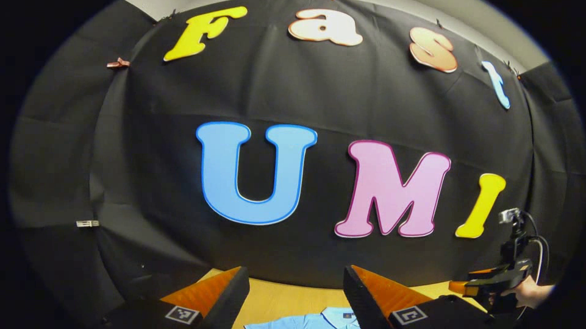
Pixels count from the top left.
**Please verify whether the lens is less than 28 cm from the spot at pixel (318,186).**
No.

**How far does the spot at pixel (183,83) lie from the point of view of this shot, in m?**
Roughly 0.494 m.

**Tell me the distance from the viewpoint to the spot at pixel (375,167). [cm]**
Roughly 47.8 cm.

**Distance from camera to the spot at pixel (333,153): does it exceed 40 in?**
No.

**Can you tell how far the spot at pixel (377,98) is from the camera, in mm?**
Roughly 472 mm.

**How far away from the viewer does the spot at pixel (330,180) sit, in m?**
Roughly 0.494 m.

